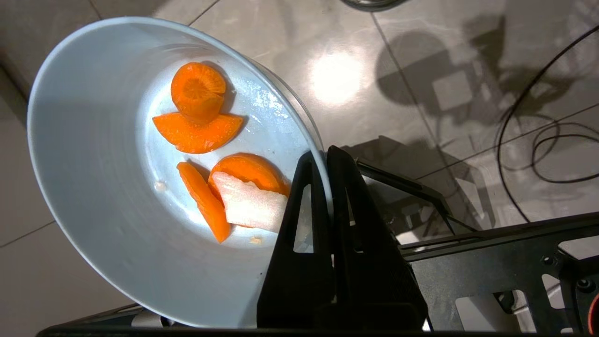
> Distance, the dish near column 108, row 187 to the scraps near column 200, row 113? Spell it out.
Six centimetres.
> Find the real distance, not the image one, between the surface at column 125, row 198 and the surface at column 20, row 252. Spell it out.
Eighty-eight centimetres.
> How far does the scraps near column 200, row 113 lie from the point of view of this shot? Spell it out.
Twelve centimetres.
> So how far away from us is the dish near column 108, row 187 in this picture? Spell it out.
Thirteen centimetres.
